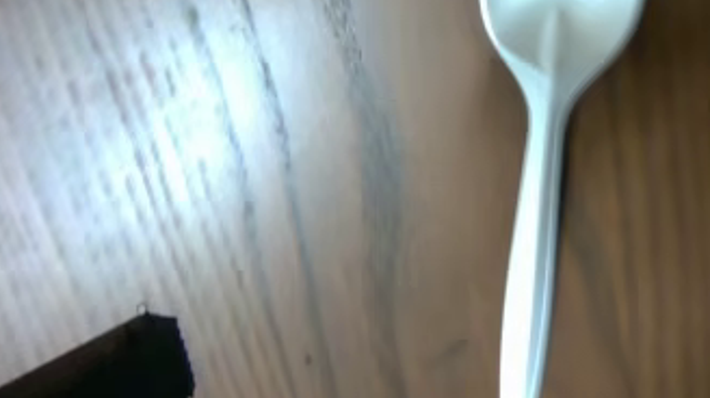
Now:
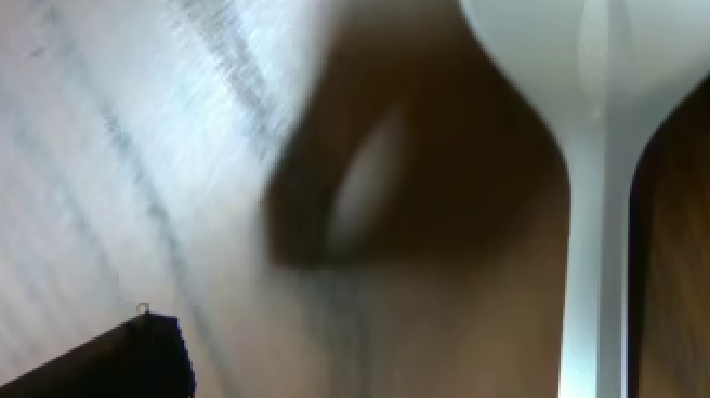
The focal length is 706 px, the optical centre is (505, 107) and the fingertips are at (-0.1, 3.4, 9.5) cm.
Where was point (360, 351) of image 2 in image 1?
[391, 232]
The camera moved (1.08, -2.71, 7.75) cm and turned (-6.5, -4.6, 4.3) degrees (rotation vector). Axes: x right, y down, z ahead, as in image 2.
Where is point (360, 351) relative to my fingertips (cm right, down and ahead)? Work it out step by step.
In image 1: (391, 232)
Lens distortion: small
With the camera's turn undone = (391, 232) rotated by (6.5, 4.6, -4.3) degrees = (456, 156)
Disparity in y = 156 − 351 = -195 px
Pixels from centre = 156 − 107 = 49 px
Depth = (focal length × move down − pixels from centre × move ahead) / disparity = (706 × (-2.71) − 49 × 7.75) / (-195) = (-1913.26 − 379.75) / (-195) = -2293.01 / (-195) = 11.8 cm
Right of the camera = (x − centre x) × depth / focal length = (360 − 505) × 11.8 / 706 = -2.4 cm
Down from the camera = (y − centre y) × depth / focal length = (351 − 107) × 11.8 / 706 = 4.1 cm
From the fingertips = (right, down, depth) − fingertips = (-2.4, 4.1, 11.8) − (-0.1, 3.4, 9.5) = (-2.3, 0.7, 2.3) cm
Is that point where the fingertips would close? no
